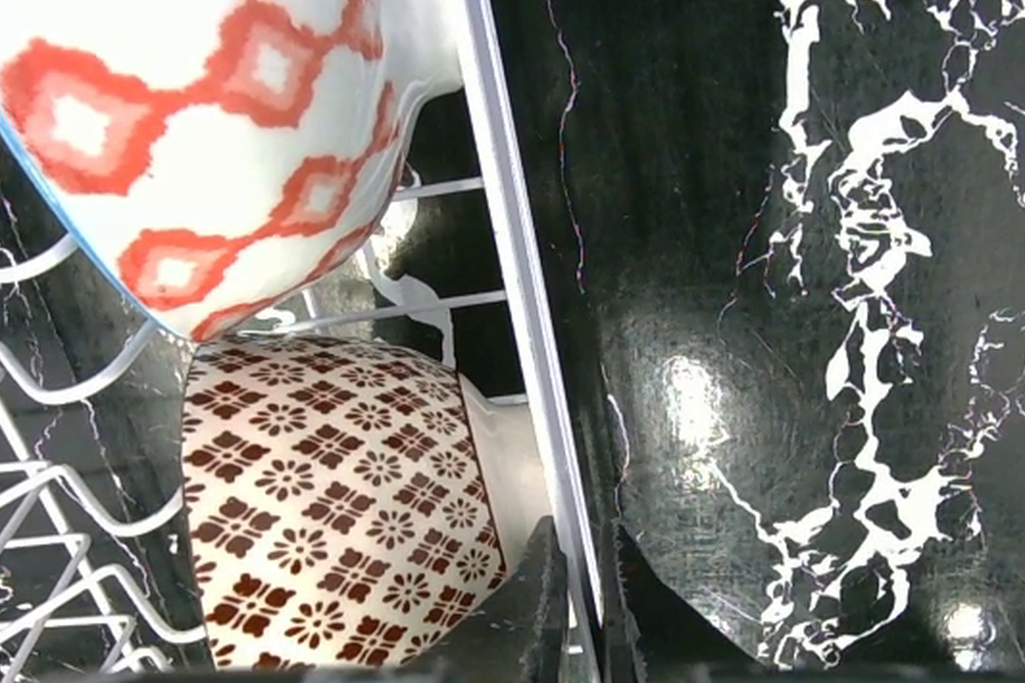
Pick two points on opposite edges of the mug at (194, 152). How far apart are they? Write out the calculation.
Actual size ≈ 5.8 cm
Opposite edges: (16, 152), (404, 152)
Size in pixels = 404 - 16 = 388 px
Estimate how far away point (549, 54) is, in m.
0.196
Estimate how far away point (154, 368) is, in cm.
24.4
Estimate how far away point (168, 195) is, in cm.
9.9
